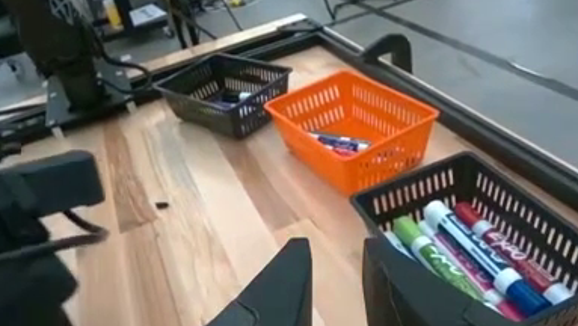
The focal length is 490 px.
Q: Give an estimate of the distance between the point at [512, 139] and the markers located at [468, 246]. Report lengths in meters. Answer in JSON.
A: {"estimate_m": 0.166}
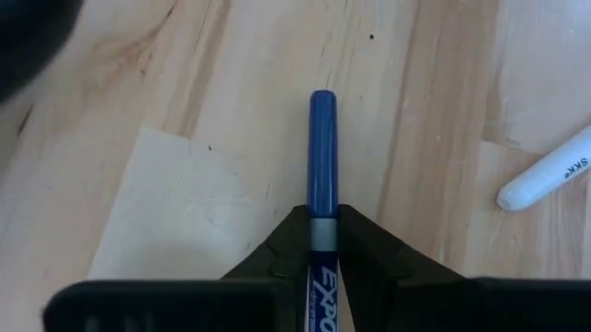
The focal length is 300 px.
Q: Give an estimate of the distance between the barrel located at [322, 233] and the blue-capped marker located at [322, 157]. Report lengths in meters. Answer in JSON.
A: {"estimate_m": 0.025}
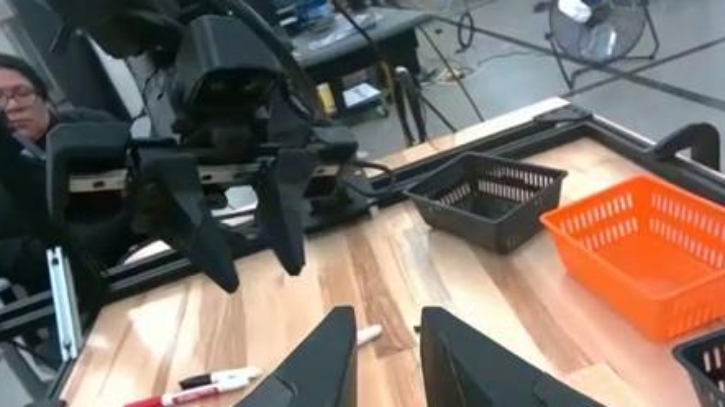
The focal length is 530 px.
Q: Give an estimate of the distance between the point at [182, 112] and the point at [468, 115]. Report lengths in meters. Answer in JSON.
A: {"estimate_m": 3.017}
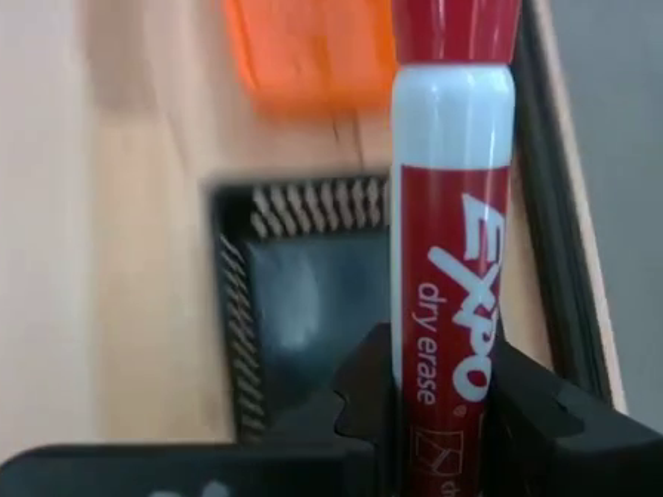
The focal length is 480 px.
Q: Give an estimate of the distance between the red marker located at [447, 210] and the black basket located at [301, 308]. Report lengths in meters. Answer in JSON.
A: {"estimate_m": 0.176}
